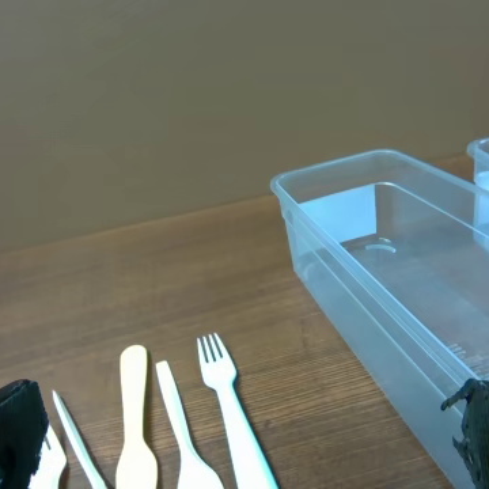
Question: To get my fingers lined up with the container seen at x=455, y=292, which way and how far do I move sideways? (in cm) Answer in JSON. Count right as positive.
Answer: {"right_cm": 17.6}

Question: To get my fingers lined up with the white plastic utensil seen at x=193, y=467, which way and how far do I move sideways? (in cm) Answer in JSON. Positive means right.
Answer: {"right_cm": -3.9}

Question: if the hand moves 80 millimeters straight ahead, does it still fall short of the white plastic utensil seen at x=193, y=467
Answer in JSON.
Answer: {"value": true}

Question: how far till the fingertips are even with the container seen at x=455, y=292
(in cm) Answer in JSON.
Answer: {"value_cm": 26.0}

